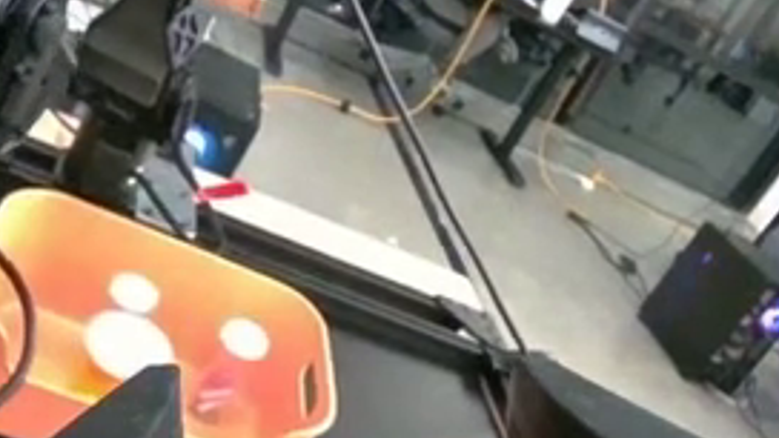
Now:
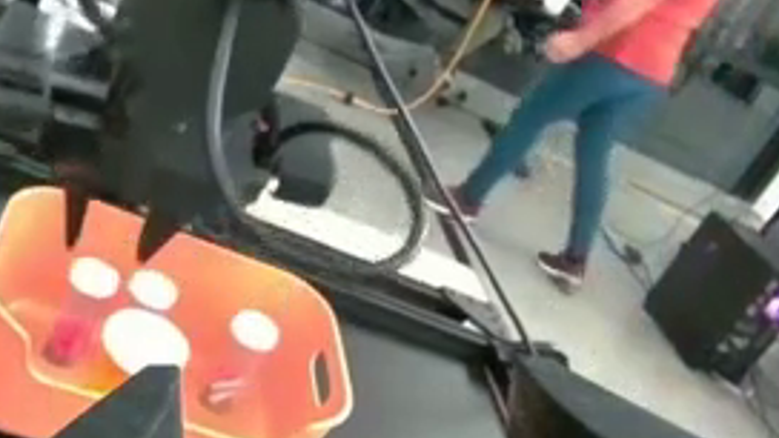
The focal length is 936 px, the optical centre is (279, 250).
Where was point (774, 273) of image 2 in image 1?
[769, 284]
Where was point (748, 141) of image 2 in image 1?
[743, 152]
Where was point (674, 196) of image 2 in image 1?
[669, 206]
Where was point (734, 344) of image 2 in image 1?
[728, 355]
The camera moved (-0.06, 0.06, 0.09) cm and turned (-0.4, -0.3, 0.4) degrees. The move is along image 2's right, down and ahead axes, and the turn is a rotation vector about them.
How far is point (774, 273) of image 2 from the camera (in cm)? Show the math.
In image 1: (769, 284)
Lens distortion: small
Without the rotation = (769, 284) rotated by (0.4, 0.3, -0.4) degrees = (775, 274)
Disparity in x = 775 - 774 = 1 px, too small to triangulate
Depth ≈ 314.2 cm
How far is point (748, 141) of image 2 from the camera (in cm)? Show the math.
In image 1: (743, 152)
Lens distortion: small
Without the rotation = (743, 152) rotated by (0.4, 0.3, -0.4) degrees = (749, 142)
Disparity in x = 749 - 748 = 1 px, too small to triangulate
Depth ≈ 490.7 cm
